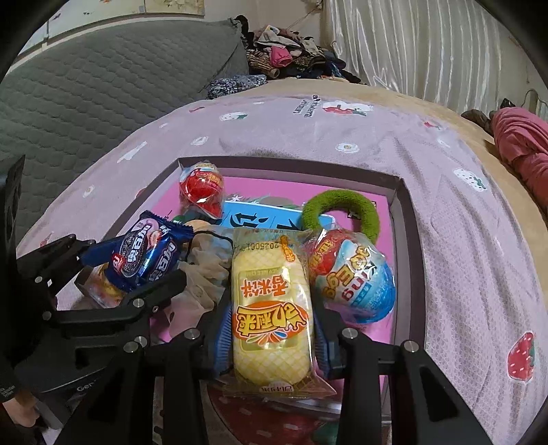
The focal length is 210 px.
distance from the yellow rice-cake packet seen at (x=270, y=308) to the blue-and-red egg seen at (x=352, y=277) is roughly 1.9 inches
distance from the spot at (x=449, y=189) to the spot at (x=158, y=91) is roughly 39.7 inches
distance from the spot at (x=154, y=81) to the spot at (x=233, y=105) is roughly 17.9 inches
distance from the spot at (x=210, y=333) to the spot at (x=441, y=158) is roughly 16.8 inches
Weighing the spot at (x=154, y=81) against the blue-and-red egg seen at (x=352, y=277) for camera distance, the nearer is the blue-and-red egg seen at (x=352, y=277).
Between the yellow rice-cake packet seen at (x=270, y=308) and the spot at (x=449, y=189), the object deeper in the scene is the spot at (x=449, y=189).
